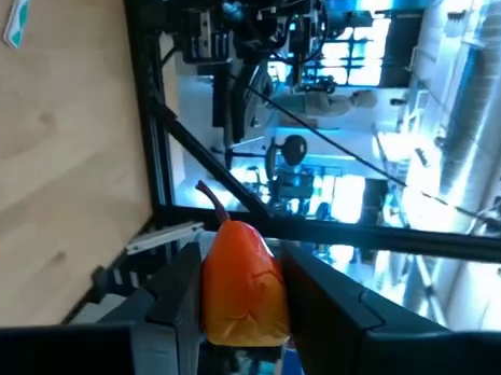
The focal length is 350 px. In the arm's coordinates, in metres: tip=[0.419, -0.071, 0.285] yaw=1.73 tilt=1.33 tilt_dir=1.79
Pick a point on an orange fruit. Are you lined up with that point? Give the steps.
Orange fruit: at (241, 282)
Going straight down, the gripper lands: left of the picture
Error right in the picture ≈ -0.019 m (measured parallel to the ground, though from here the point appears right of the landing spot)
Error up in the picture ≈ 0.002 m
Picture right, in the arm's axes = (cos(yaw), sin(yaw)) = (cos(1.73), sin(1.73)) = (-0.159, 0.987)
Picture up, in the arm's axes = (-sin(yaw), cos(yaw)) = (-0.987, -0.159)
Move = error right × picture right + error up × picture up = -0.019 × (-0.159, 0.987) + 0.002 × (-0.987, -0.159) = (0.001, -0.019) m
Goal = tip + move = (0.419, -0.071) + (0.001, -0.019) = (0.420, -0.090) m
Distance to move = √(0.001² + (-0.019)²) = 0.019 m
Lined up (within 0.02 m)? 0.019 < 0.02, so yes
